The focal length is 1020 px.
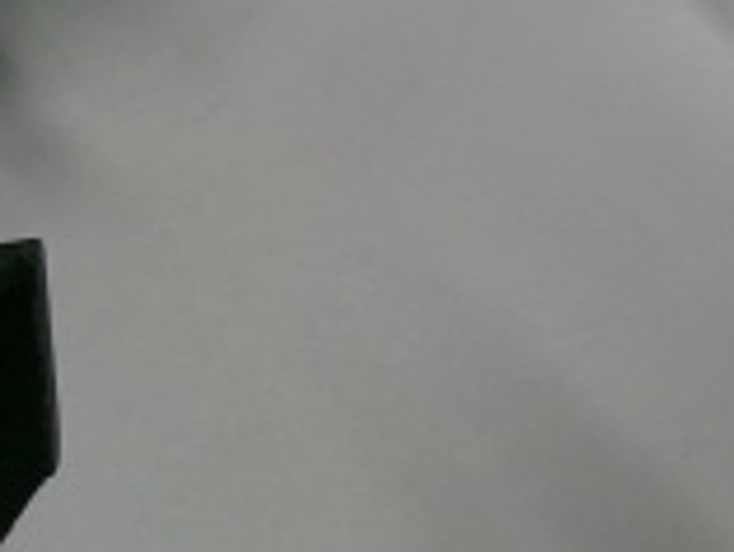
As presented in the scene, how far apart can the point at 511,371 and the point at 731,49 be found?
10.9cm

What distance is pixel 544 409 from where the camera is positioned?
8.98 inches

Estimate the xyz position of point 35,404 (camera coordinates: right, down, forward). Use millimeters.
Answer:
(-29, 11, 93)

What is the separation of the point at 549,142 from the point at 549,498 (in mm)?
98

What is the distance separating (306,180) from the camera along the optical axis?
0.29 metres

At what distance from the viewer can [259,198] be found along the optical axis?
29.5 cm

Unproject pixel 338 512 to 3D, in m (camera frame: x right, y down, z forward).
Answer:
(-0.006, 0.052, 0.232)

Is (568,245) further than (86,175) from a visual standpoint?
No

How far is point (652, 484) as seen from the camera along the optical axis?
0.21 meters

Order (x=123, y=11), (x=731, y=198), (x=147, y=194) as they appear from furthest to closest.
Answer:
(x=123, y=11) > (x=147, y=194) > (x=731, y=198)

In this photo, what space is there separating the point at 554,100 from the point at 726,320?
0.08 meters

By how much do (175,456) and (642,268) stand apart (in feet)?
0.40

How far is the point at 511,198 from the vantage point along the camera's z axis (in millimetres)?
263

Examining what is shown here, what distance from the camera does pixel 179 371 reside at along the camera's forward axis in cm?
27.1

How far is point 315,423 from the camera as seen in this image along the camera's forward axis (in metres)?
0.25

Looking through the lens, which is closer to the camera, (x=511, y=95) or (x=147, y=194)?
(x=511, y=95)

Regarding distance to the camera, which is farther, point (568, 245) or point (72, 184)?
point (72, 184)

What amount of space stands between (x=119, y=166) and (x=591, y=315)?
163 millimetres

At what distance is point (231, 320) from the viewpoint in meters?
0.27

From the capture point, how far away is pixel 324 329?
0.26m

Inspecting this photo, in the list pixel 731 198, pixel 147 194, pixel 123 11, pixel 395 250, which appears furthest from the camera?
pixel 123 11

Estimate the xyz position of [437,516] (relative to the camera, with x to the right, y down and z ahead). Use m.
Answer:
(0.016, 0.052, 0.223)

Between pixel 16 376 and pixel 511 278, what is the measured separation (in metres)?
0.17
